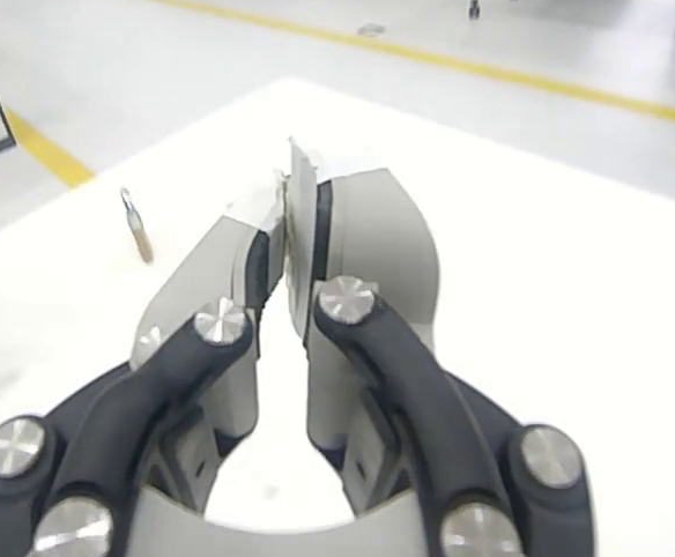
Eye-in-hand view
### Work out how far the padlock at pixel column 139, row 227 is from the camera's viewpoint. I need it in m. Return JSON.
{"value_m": 0.47}

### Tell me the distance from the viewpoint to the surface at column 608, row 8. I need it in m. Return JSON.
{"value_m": 2.51}

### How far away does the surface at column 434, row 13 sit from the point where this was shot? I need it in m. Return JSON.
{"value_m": 2.62}

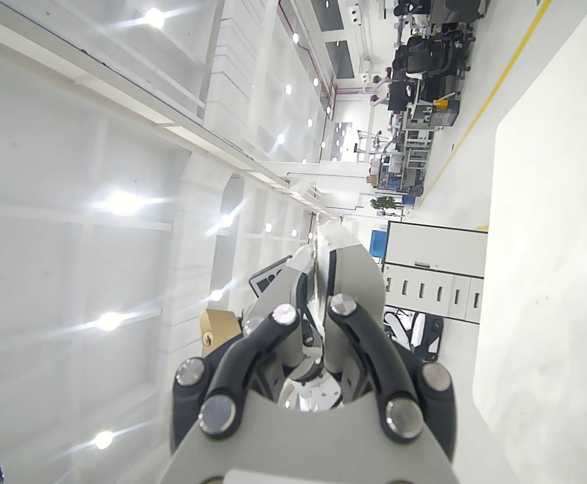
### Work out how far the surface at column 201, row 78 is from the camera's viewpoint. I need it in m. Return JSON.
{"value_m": 3.67}

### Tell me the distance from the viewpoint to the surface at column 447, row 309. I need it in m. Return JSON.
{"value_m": 1.79}

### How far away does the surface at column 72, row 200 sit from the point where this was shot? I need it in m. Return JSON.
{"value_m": 2.67}

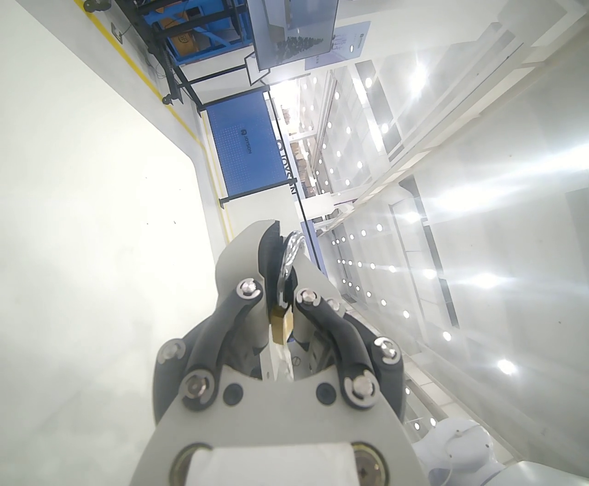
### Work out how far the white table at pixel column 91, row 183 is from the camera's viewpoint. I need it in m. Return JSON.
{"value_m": 0.28}

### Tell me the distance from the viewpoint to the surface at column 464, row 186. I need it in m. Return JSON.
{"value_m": 3.06}

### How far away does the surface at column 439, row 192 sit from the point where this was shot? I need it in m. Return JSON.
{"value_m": 3.51}

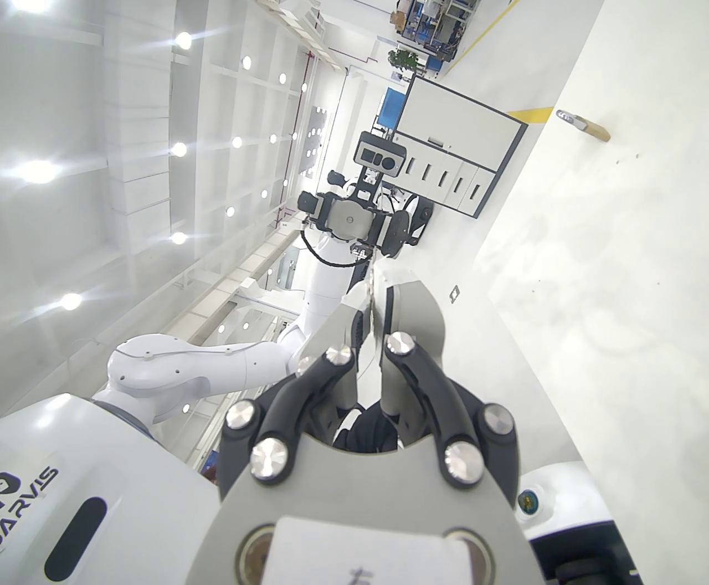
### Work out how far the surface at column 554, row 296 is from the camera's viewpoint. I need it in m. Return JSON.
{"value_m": 0.32}

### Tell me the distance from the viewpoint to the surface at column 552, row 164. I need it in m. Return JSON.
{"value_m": 0.39}

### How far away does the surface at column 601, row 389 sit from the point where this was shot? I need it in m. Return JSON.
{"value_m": 0.22}

